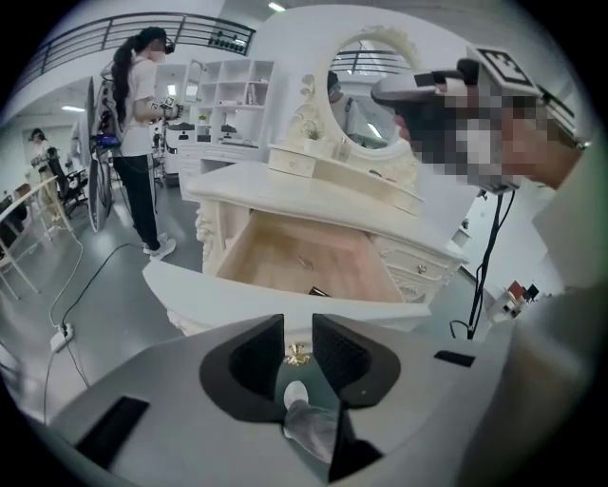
The spot at pixel 278,282 or the tabletop at 313,200, farther from camera? tabletop at 313,200
How far from the camera would you say the spot at pixel 168,238 is in millimeters? 1071
Quick one: depth of the spot at pixel 269,185 in millimeters? 344
